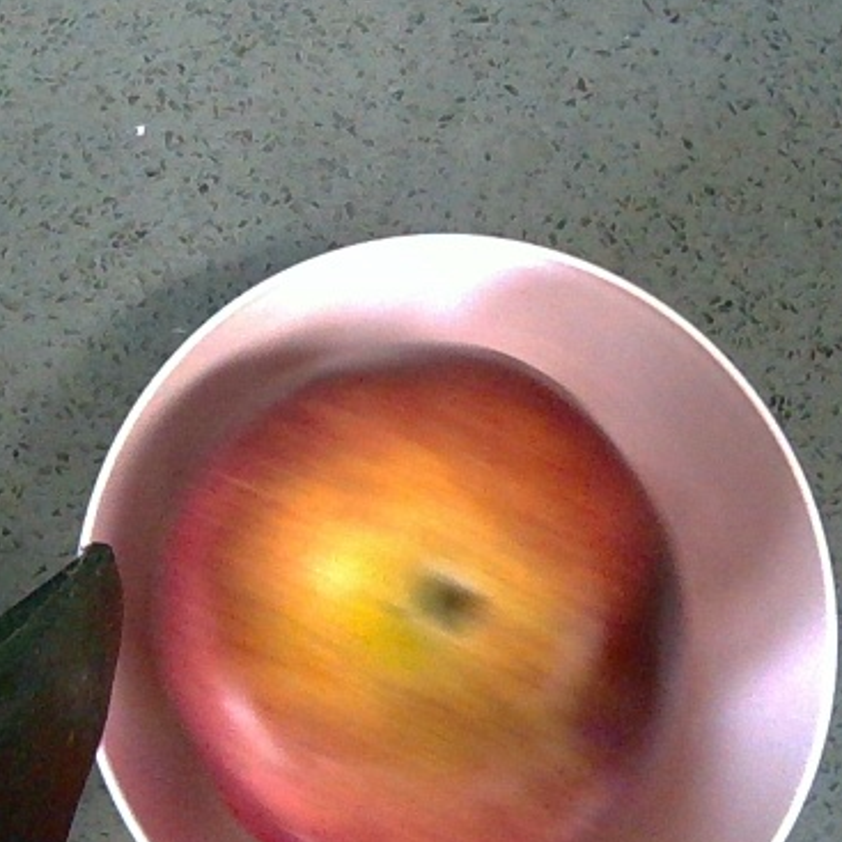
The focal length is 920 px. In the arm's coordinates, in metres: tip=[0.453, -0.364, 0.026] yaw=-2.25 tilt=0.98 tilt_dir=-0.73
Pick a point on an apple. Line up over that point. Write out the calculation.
Apple: at (416, 560)
Going straight down, the gripper lands at: (464, 600)
Error right in the image ≈ -0.005 m
Error up in the image ≈ 0.005 m
Image right, in the arm's axes = (cos(yaw), sin(yaw)) = (cos(-2.25), sin(-2.25)) = (-0.628, -0.778)
Image up, in the arm's axes = (-sin(yaw), cos(yaw)) = (0.778, -0.628)
Move = error right * image right + error up * image up = -0.005 * (-0.628, -0.778) + 0.005 * (0.778, -0.628) = (0.007, 0.001) m
New position = tip + move = (0.453, -0.364) + (0.007, 0.001) = (0.460, -0.363) m
Distance to move = sqrt(0.007^2 + 0.001^2) = 0.007 m
Lined up already (within 0.02 m)? 0.007 < 0.02, so yes
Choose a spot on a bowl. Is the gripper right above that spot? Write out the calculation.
Bowl: at (749, 774)
Going straight down, the gripper lands at: (464, 600)
Error right in the image ≈ 0.041 m
Error up in the image ≈ -0.018 m
Image right, in the arm's axes = (cos(yaw), sin(yaw)) = (cos(-2.25), sin(-2.25)) = (-0.628, -0.778)
Image up, in the arm's axes = (-sin(yaw), cos(yaw)) = (0.778, -0.628)
Move = error right * image right + error up * image up = 0.041 * (-0.628, -0.778) + (-0.018) * (0.778, -0.628) = (-0.040, -0.021) m
New position = tip + move = (0.453, -0.364) + (-0.040, -0.021) = (0.413, -0.385) m
Distance to move = sqrt((-0.040)^2 + (-0.021)^2) = 0.045 m
Lined up (within 0.02 m)? 0.045 >= 0.02, so no
